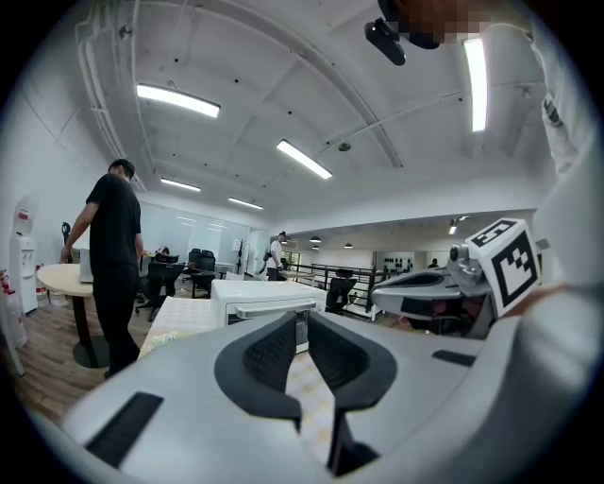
the oven near x=260, y=298 camera depth: 0.42 m.
depth of pixel x=216, y=209: 4.78 m.
foreground pick, pixel x=387, y=183 vs pixel x=359, y=187: Pixel x=387, y=183.
depth to pixel x=302, y=188: 4.75 m.
distance between the oven near x=260, y=298 and pixel x=216, y=209: 5.50 m.
point-to-point distance pixel x=359, y=187–pixel x=272, y=155: 2.39 m.
